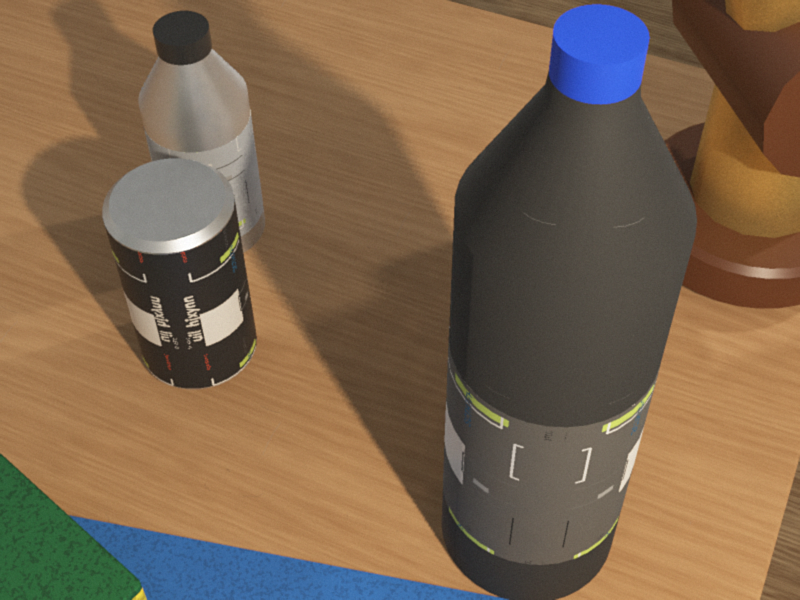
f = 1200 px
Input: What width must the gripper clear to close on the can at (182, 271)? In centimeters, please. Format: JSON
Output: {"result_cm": 6.3}
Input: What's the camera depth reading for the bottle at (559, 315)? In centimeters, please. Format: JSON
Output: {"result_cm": 41.5}
